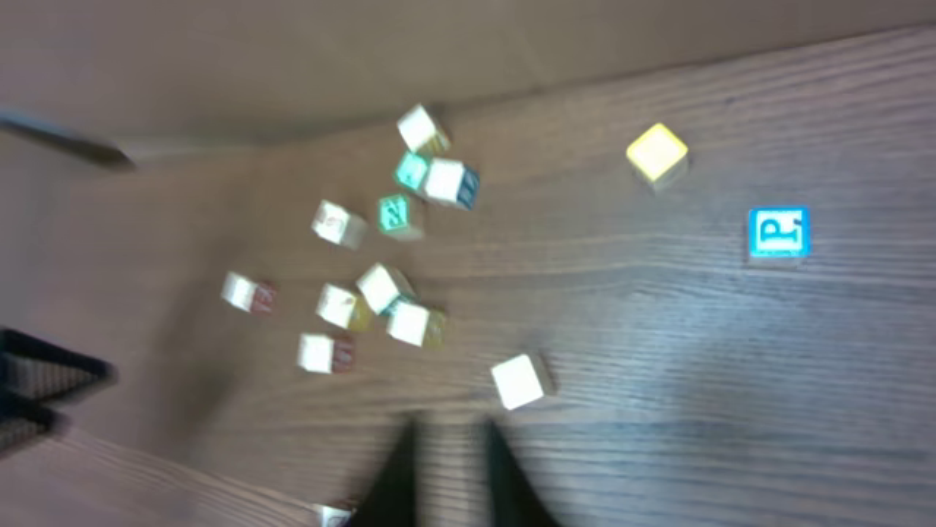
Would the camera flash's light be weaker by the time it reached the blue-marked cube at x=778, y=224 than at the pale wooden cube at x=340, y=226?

no

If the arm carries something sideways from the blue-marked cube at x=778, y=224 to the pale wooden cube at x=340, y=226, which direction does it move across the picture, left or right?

left

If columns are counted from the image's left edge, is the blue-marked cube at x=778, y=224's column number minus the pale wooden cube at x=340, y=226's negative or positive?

positive

